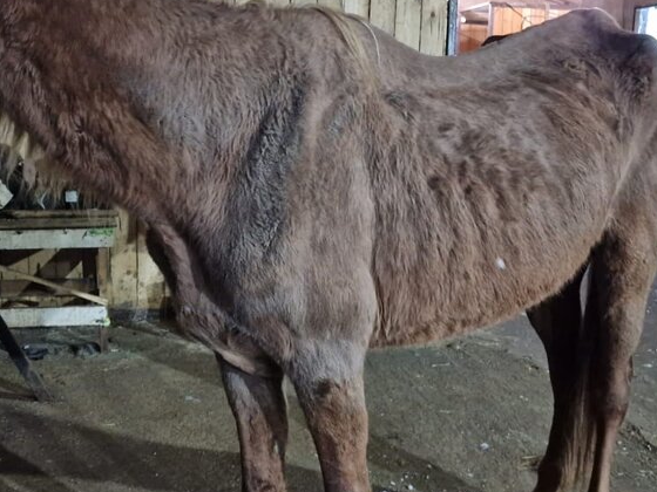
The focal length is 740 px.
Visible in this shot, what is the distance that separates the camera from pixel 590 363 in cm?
268

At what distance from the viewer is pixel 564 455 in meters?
2.73

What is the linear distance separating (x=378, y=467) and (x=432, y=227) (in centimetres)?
162

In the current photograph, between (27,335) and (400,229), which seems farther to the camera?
(27,335)

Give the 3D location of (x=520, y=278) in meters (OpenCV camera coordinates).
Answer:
(0.56, 0.10, 2.21)

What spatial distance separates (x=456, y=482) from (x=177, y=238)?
1.94 m

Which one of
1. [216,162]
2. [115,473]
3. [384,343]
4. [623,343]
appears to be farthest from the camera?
[115,473]

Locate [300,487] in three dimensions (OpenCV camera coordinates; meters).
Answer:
(-0.12, 1.01, 3.03)

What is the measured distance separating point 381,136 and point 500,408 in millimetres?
2451

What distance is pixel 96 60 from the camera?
166 centimetres

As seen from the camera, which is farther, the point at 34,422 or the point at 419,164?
the point at 34,422

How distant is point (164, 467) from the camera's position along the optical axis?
125 inches

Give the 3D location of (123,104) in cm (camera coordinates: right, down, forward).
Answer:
(-48, -33, 170)

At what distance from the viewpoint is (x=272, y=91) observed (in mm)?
1805

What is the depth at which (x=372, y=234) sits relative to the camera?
6.29 ft

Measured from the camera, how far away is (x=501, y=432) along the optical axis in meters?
3.68

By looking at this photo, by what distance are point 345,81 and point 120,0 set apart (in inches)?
22.9

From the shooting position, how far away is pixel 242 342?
72.6 inches

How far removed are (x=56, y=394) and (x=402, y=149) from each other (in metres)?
2.78

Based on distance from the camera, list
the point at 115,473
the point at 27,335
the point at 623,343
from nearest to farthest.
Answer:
the point at 623,343
the point at 115,473
the point at 27,335

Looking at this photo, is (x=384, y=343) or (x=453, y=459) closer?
(x=384, y=343)

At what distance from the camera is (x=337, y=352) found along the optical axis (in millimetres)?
1813

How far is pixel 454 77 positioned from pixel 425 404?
2174 millimetres
